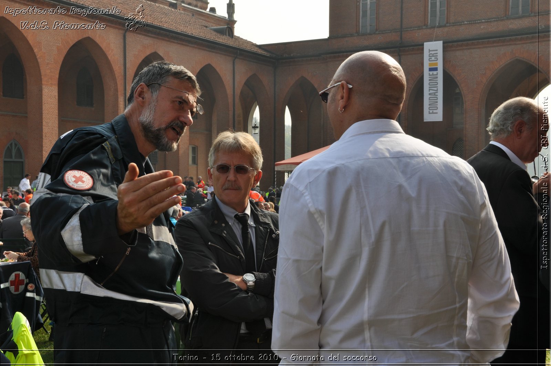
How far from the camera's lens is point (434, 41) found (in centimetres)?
2823

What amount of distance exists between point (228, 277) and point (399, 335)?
1.16 metres

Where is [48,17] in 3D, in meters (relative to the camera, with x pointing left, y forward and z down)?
(9.72, 21.61, -7.06)

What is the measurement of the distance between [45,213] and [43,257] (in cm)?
33

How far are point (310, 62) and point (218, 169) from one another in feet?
98.7

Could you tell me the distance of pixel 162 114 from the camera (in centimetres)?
226

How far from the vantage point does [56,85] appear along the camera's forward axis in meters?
22.4

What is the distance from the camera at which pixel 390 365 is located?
158 centimetres

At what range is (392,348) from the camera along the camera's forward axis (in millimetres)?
1602

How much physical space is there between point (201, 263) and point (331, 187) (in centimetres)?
116

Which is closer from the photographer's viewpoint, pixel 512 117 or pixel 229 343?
pixel 229 343

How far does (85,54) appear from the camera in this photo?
2656cm

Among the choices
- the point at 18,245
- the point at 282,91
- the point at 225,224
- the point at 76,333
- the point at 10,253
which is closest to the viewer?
the point at 76,333

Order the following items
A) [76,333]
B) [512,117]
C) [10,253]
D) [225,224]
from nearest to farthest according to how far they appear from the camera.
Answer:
1. [76,333]
2. [225,224]
3. [512,117]
4. [10,253]

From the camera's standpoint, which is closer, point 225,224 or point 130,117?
point 130,117

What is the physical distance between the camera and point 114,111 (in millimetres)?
24109

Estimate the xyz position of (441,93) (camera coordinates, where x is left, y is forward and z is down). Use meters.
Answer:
(-8.20, 24.94, -4.40)

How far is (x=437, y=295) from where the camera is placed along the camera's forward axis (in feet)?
5.38

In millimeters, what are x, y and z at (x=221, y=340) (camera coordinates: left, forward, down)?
(268, 2502, 780)

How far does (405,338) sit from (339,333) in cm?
21

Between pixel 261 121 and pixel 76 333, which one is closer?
pixel 76 333

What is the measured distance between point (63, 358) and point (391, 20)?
31141 millimetres

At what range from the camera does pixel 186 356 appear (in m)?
2.57
